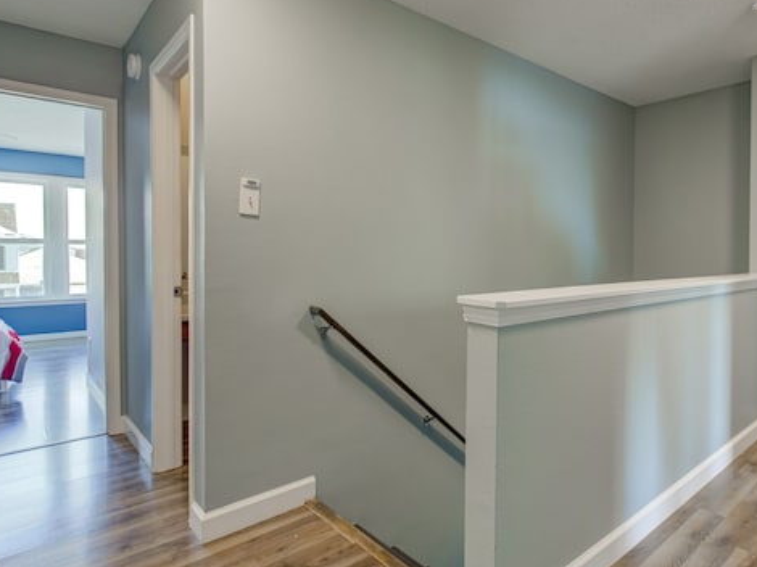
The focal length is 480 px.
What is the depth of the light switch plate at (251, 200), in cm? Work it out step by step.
Edge pixels: (250, 177), (249, 217)
Actual size ≈ 16.4 cm
Apparent size = √((250 − 249)² + (217 − 177)²) = 40 px
Depth = focal length × actual size / apparent size = 480 × 16.4 / 40 = 196.8 cm
